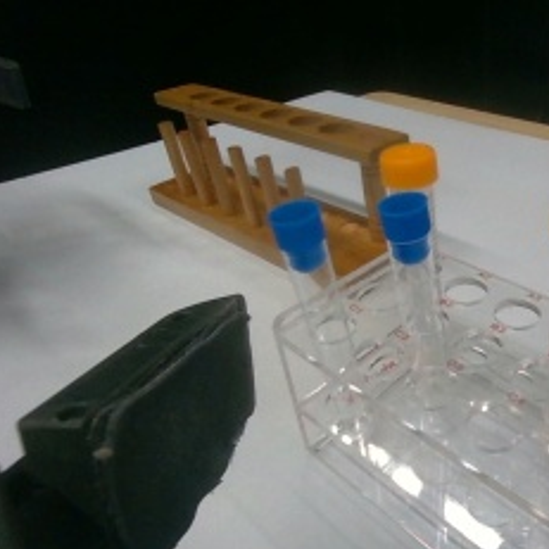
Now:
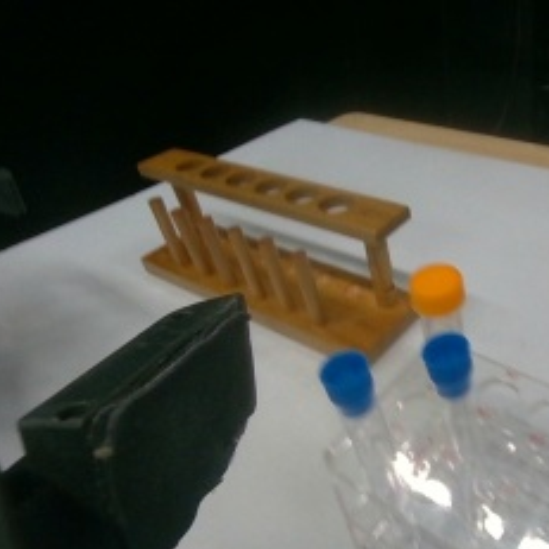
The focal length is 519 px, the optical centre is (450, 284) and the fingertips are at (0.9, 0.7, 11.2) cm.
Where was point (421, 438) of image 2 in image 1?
[381, 339]
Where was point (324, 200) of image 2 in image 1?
[325, 126]
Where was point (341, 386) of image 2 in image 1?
[289, 223]
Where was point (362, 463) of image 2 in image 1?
[313, 335]
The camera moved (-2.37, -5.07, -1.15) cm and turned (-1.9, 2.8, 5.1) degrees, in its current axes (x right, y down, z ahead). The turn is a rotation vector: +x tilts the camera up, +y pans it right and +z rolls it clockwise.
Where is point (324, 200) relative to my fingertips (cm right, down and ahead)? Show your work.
Same point in image 1: (325, 126)
Lens distortion: small
Corrected for the turn = (325, 126) rotated by (1.9, -2.8, -5.1) degrees = (282, 118)
Disparity in y = 118 - 200 = -82 px
Pixels from centre = 118 - 284 = -166 px
Depth = (focal length * move down - pixels from centre * move ahead) / disparity = (519 * (-5.07) - (-166) * (-1.15)) / (-82) = (-2631.33 - 190.9) / (-82) = -2822.23 / (-82) = 34.4 cm
Right of the camera = (x - centre x) * depth / focal length = (324 - 450) * 34.4 / 519 = -8.4 cm
Down from the camera = (y - centre y) * depth / focal length = (200 - 284) * 34.4 / 519 = -5.6 cm
Offset = (right, down, depth) - fingertips = (-8.4, -5.6, 34.4) - (0.9, 0.7, 11.2) = (-9.3, -6.3, 23.2) cm
Between the fingers? no
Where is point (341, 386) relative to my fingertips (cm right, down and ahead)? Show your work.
Same point in image 1: (289, 223)
Lens distortion: small
Corrected for the turn = (289, 223) rotated by (1.9, -2.8, -5.1) degrees = (254, 220)
Disparity in y = 220 - 386 = -166 px
Pixels from centre = 220 - 284 = -64 px
Depth = (focal length * move down - pixels from centre * move ahead) / disparity = (519 * (-5.07) - (-64) * (-1.15)) / (-166) = (-2631.33 - 73.6) / (-166) = -2704.93 / (-166) = 16.3 cm
Right of the camera = (x - centre x) * depth / focal length = (341 - 450) * 16.3 / 519 = -3.4 cm
Down from the camera = (y - centre y) * depth / focal length = (386 - 284) * 16.3 / 519 = 3.2 cm
Offset = (right, down, depth) - fingertips = (-3.4, 3.2, 16.3) - (0.9, 0.7, 11.2) = (-4.3, 2.5, 5.1) cm
Between the fingers? no
